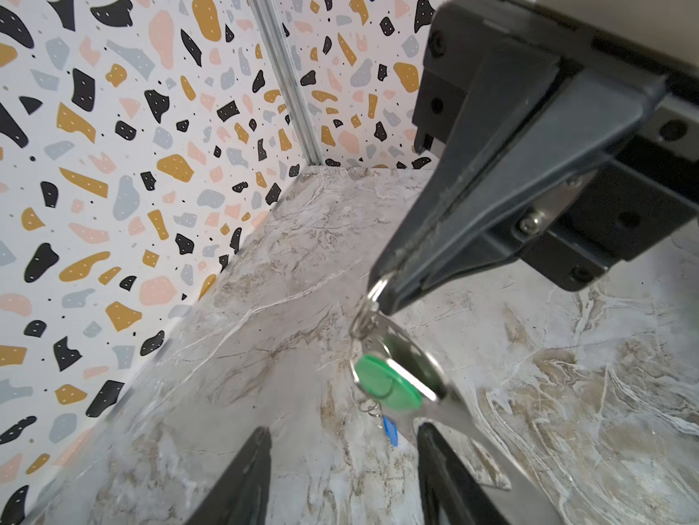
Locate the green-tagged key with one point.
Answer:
(385, 384)

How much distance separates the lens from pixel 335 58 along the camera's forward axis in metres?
0.637

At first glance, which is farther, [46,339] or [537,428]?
[46,339]

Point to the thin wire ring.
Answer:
[363,320]

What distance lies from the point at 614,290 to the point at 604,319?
0.045 metres

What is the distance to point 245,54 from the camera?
2.002 ft

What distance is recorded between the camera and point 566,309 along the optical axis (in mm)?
383

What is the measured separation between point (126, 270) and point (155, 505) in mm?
321

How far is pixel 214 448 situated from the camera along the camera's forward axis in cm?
37.1

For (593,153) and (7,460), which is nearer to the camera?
(593,153)

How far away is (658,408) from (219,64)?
0.787 meters

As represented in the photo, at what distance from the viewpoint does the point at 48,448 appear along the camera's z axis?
40.3cm

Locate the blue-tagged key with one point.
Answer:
(390, 430)

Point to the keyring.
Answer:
(466, 411)

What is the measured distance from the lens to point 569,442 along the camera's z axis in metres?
0.295

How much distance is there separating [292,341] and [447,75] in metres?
0.401

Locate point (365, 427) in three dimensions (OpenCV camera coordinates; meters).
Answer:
(0.020, 0.187, 0.347)

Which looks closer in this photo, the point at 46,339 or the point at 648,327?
the point at 648,327

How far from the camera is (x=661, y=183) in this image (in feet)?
0.307

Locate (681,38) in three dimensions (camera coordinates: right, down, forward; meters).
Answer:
(0.092, -0.058, 0.087)

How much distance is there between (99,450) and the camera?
1.339 feet
